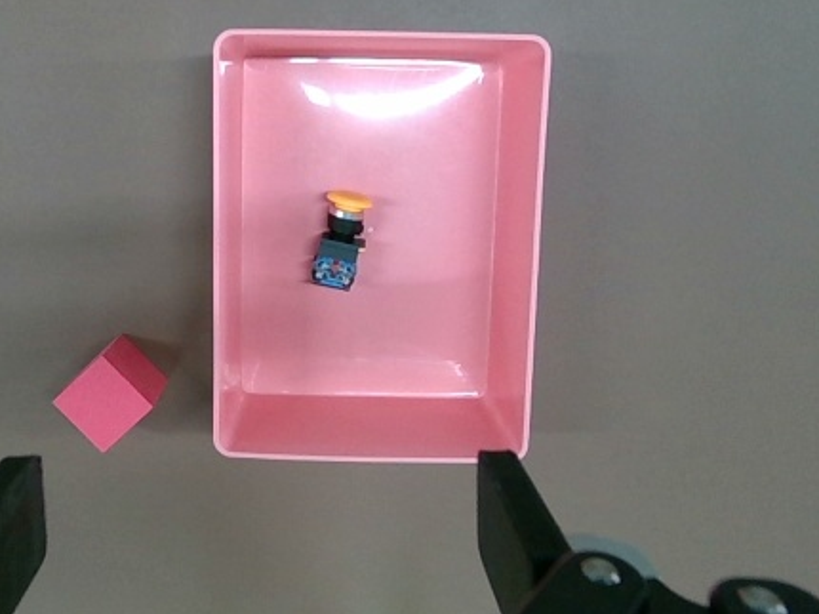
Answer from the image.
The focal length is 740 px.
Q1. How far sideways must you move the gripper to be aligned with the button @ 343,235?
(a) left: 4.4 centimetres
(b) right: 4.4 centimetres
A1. b

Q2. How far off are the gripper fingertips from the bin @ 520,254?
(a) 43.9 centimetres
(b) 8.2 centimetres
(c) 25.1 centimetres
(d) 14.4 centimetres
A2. a

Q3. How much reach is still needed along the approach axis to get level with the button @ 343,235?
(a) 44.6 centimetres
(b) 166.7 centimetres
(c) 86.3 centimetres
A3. a

